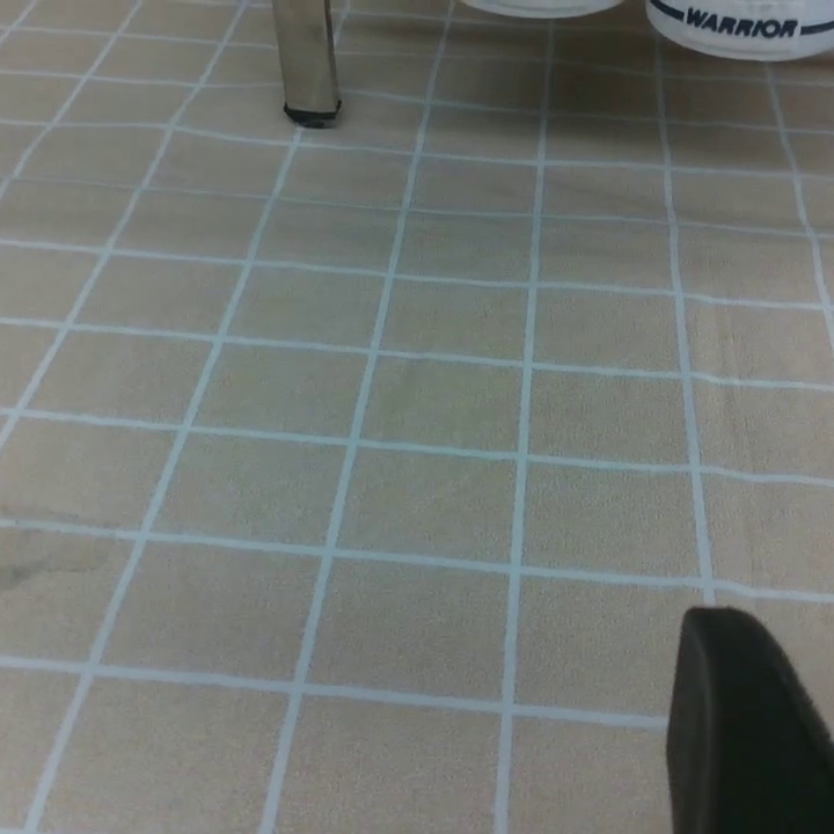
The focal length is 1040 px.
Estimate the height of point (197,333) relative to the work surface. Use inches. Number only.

0.0

